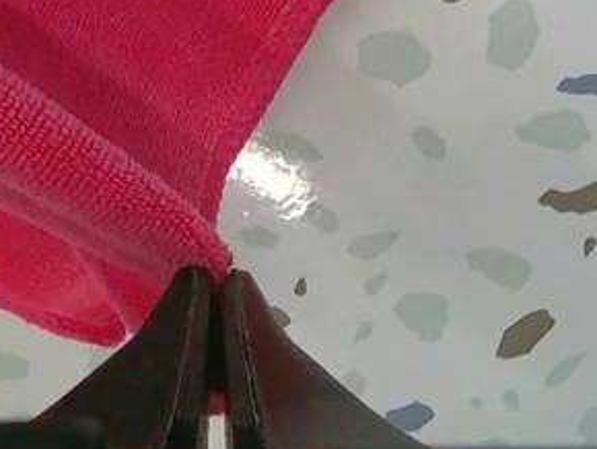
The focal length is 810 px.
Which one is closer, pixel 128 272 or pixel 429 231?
pixel 128 272

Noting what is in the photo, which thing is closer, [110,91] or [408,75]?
[110,91]

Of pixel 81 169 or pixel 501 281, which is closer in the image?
pixel 81 169

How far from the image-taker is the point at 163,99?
0.621 ft

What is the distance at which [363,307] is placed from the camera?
0.809ft

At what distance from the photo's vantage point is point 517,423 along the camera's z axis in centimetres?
27.5

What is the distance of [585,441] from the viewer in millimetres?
35

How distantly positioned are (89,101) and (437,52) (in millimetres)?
90

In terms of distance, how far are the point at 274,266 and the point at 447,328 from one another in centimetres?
5.9

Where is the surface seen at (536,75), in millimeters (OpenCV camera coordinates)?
(62, -39, 218)

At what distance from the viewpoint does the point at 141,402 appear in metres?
0.085

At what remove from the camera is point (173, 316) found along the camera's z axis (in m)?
0.116

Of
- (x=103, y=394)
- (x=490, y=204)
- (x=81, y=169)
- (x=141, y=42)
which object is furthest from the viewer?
(x=490, y=204)

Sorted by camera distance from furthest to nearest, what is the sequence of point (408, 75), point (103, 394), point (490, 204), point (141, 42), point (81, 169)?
point (490, 204), point (408, 75), point (141, 42), point (81, 169), point (103, 394)

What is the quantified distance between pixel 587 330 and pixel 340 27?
0.127 m

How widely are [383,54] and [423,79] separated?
1.3 centimetres

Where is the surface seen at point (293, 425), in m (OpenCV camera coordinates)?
(-0.001, 0.019, 0.079)

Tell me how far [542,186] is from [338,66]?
0.069 meters

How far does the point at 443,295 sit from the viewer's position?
0.248 meters

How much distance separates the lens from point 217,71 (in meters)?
0.190

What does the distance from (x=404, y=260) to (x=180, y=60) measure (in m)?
0.092

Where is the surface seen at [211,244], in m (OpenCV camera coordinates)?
(-0.015, 0.003, 0.141)

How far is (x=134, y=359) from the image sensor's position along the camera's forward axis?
9.8cm
